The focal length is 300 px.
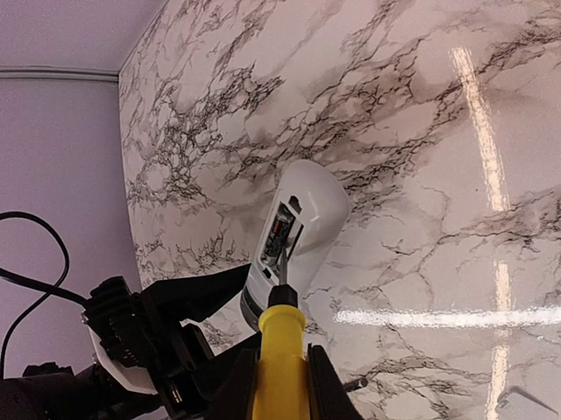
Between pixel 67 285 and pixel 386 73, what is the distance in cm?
76.5

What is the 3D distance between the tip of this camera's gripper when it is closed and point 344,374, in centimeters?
23.4

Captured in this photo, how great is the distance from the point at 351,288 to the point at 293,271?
12.1 centimetres

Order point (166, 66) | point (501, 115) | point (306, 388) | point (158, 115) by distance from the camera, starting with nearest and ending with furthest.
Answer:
point (306, 388) → point (501, 115) → point (166, 66) → point (158, 115)

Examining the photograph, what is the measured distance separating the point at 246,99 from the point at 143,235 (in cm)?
42.5

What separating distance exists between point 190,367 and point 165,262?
402mm

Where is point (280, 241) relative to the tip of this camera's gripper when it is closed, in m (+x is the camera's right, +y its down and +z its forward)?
(0.002, -0.032, 0.078)

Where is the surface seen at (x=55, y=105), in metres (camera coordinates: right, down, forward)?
(-0.587, -0.275, 0.637)

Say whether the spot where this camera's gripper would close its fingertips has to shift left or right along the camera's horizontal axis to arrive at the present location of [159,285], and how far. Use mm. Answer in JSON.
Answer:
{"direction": "left", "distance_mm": 86}

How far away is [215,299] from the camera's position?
0.226m

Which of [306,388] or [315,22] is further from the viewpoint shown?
[315,22]

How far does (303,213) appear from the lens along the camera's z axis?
15.6 cm

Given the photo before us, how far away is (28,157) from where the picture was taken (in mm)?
575

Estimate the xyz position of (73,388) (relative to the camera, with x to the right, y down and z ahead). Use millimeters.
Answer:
(-138, 125, 150)

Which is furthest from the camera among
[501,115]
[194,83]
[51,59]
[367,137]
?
[51,59]

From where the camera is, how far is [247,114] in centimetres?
34.5

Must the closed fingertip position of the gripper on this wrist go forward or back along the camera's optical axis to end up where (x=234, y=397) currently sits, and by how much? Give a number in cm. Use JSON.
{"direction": "back", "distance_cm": 3.1}

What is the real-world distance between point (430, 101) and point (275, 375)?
8.38 inches

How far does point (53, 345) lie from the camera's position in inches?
21.53

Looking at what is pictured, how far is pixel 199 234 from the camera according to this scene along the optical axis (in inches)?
17.53

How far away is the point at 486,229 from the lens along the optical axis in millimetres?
180

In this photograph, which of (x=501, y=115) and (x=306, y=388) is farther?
(x=501, y=115)

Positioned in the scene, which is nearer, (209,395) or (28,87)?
(209,395)

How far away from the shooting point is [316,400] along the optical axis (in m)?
0.064

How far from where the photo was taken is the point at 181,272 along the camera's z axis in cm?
50.8

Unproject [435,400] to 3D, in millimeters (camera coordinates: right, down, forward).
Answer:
(147, 175, 208)

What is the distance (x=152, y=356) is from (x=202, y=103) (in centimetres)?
35.8
